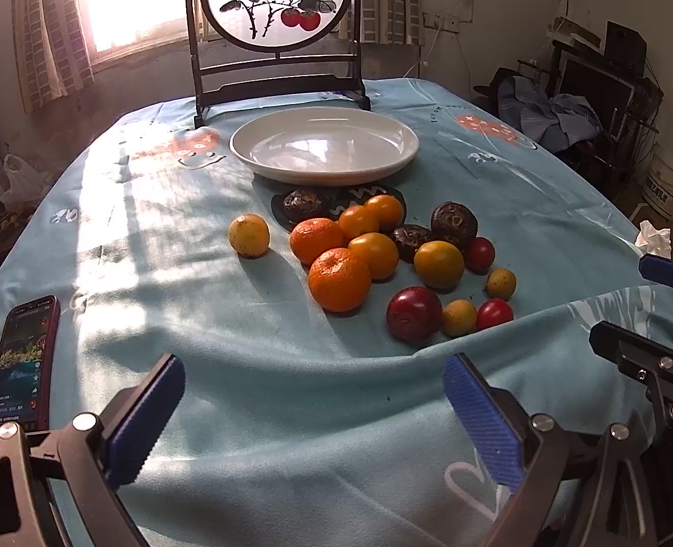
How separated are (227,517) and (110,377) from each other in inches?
5.49

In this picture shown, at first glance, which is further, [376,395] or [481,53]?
[481,53]

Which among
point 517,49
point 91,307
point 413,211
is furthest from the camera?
point 517,49

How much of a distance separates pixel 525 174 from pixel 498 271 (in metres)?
0.26

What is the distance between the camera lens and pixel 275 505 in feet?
0.40

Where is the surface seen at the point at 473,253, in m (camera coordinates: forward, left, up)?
(0.264, -0.122, 0.017)

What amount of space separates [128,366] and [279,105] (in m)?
0.59

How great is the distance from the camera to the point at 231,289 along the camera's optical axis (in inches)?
9.88

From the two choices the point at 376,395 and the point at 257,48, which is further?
the point at 257,48

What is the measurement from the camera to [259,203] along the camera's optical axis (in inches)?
13.26

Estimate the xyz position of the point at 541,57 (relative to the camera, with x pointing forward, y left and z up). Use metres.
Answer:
(1.125, -1.121, 1.117)

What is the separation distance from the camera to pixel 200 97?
529 millimetres

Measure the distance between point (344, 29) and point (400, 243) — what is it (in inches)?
43.42

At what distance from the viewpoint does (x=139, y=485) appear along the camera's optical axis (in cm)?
11.7

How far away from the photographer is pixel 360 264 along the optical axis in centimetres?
22.6

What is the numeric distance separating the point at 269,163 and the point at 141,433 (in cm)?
37.7

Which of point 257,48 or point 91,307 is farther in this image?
point 257,48

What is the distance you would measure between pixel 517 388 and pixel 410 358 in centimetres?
7.6

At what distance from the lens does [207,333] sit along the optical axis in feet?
0.70

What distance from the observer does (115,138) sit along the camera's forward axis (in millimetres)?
490

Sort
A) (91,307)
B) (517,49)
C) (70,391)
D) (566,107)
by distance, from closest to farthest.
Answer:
(70,391), (91,307), (566,107), (517,49)

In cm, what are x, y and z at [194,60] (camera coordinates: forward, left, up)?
(47.8, 27.3, 42.1)

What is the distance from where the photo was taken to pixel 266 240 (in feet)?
0.89
